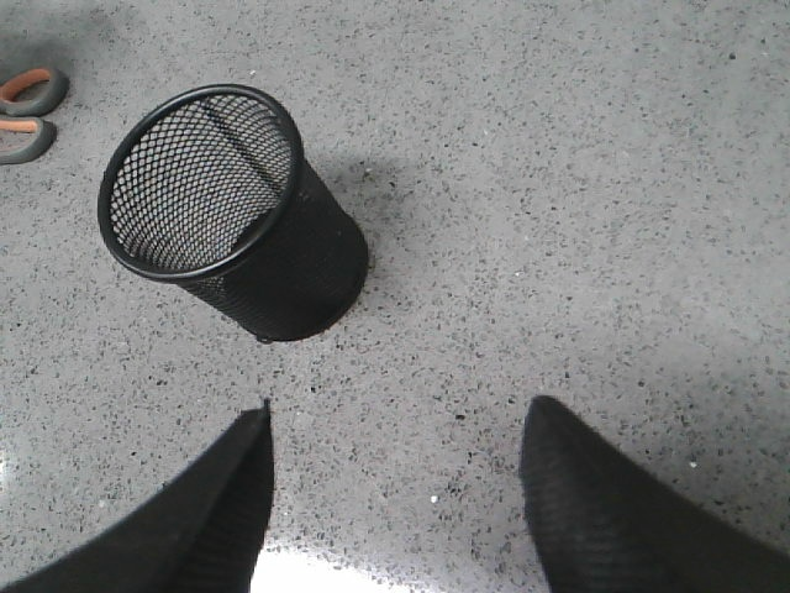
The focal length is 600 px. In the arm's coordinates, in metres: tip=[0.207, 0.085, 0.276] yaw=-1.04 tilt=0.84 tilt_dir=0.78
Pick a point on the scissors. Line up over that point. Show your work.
Scissors: pixel (20, 114)
Spot straight below the gripper: (507, 512)
Error right in the picture ≈ -0.305 m
Error up in the picture ≈ 0.275 m
Picture right, in the arm's axes = (cos(yaw), sin(yaw)) = (cos(-1.04), sin(-1.04)) = (0.506, -0.862)
Picture up, in the arm's axes = (-sin(yaw), cos(yaw)) = (0.862, 0.506)
Move = error right × picture right + error up × picture up = -0.305 × (0.506, -0.862) + 0.275 × (0.862, 0.506) = (0.083, 0.402) m
New position = tip + move = (0.207, 0.085) + (0.083, 0.402) = (0.290, 0.487) m
Distance to move = √(0.083² + 0.402²) = 0.410 m
Lined up before the move (within 0.02 m)? 0.410 ≥ 0.02, so no
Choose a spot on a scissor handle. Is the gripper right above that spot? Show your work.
Scissor handle: pixel (45, 101)
Spot straight below the gripper: (507, 512)
Error right in the picture ≈ -0.282 m
Error up in the picture ≈ 0.278 m
Picture right, in the arm's axes = (cos(yaw), sin(yaw)) = (cos(-1.04), sin(-1.04)) = (0.506, -0.862)
Picture up, in the arm's axes = (-sin(yaw), cos(yaw)) = (0.862, 0.506)
Move = error right × picture right + error up × picture up = -0.282 × (0.506, -0.862) + 0.278 × (0.862, 0.506) = (0.097, 0.384) m
New position = tip + move = (0.207, 0.085) + (0.097, 0.384) = (0.304, 0.469) m
Distance to move = √(0.097² + 0.384²) = 0.396 m
Lined up (within 0.02 m)? 0.396 ≥ 0.02, so no
